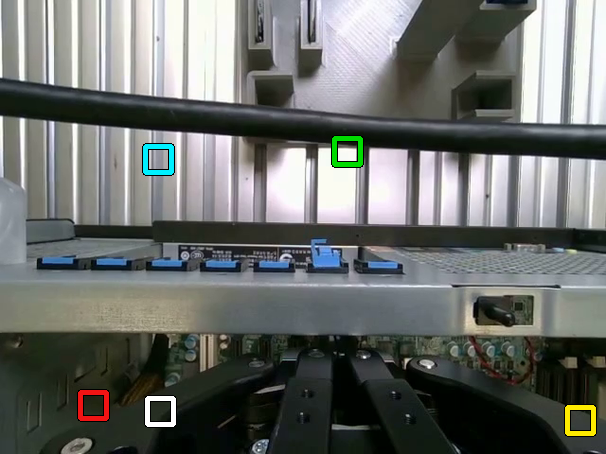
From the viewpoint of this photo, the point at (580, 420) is 0.078 m away.
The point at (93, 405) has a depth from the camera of 0.194 m.
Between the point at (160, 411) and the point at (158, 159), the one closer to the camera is the point at (160, 411).
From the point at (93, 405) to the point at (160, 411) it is 0.145 m.
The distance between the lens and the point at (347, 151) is 0.287 m.
